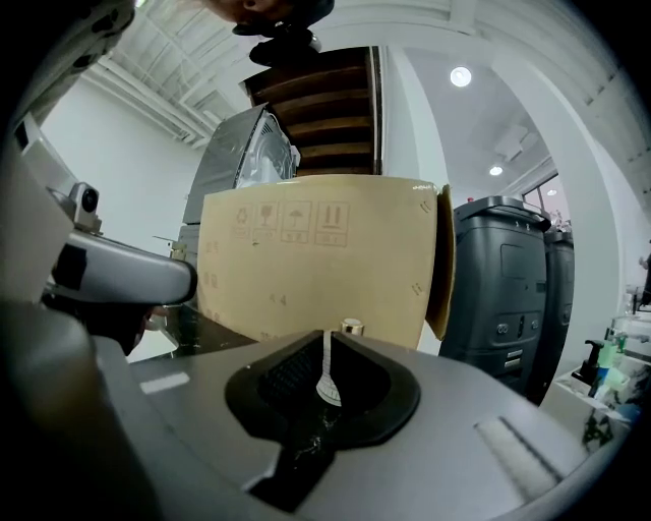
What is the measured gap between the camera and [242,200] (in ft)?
0.88

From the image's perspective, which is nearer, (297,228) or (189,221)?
(297,228)

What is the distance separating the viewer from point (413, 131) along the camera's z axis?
1.384 feet

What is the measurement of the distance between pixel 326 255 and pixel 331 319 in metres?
0.10

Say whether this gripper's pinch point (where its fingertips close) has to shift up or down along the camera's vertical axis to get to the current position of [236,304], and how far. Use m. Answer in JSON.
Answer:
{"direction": "down", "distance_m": 0.041}

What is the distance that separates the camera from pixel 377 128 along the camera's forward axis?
1.27m

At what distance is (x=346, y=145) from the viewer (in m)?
1.42

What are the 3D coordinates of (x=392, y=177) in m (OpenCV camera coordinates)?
(0.095, -0.123, 0.210)

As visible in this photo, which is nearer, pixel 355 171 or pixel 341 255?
pixel 341 255

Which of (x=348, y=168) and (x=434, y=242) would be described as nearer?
(x=434, y=242)

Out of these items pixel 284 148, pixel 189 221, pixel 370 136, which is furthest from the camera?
pixel 370 136

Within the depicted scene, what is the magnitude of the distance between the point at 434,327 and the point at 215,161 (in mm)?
1229

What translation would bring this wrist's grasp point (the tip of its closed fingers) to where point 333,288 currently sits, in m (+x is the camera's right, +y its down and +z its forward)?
(0.013, -0.007, 0.126)

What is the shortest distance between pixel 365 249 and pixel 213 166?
104.0 cm

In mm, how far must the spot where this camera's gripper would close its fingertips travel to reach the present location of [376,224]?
169

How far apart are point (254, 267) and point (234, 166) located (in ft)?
2.39

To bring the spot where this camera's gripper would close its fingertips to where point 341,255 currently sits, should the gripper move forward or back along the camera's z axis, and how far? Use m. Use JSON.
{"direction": "forward", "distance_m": 0.121}

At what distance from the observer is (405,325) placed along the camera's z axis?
214mm

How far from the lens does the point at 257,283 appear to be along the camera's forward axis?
262 mm

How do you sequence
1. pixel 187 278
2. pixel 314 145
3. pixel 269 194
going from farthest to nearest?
pixel 314 145 → pixel 269 194 → pixel 187 278

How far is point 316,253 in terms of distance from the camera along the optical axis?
0.23 m

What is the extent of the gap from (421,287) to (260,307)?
27.4 centimetres

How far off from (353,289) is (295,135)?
182.3cm

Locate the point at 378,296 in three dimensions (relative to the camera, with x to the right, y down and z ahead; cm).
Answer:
(7.4, 5.7, 22.0)

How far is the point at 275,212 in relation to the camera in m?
0.25

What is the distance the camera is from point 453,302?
530mm

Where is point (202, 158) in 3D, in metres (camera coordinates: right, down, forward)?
(-0.863, -0.684, 0.764)
